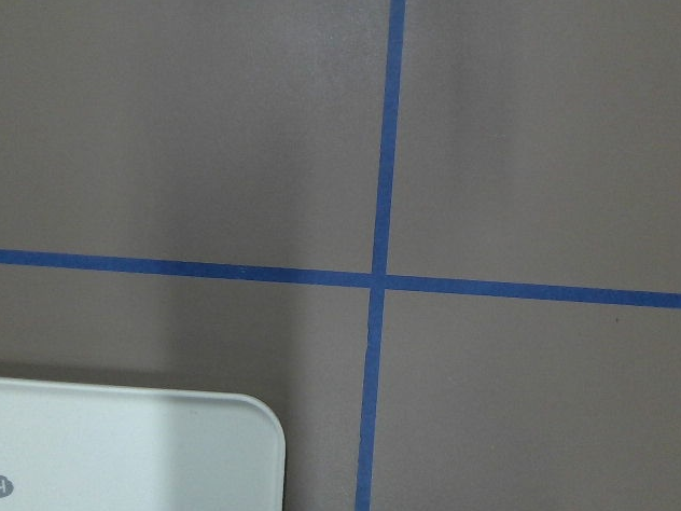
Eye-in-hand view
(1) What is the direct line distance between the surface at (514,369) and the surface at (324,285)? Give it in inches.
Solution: 5.6in
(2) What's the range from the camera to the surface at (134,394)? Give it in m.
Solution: 0.345m
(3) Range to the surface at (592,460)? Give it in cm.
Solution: 34.4cm
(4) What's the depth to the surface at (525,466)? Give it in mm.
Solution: 345mm
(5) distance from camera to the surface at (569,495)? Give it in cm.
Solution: 34.5cm
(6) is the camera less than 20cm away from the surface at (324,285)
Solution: no
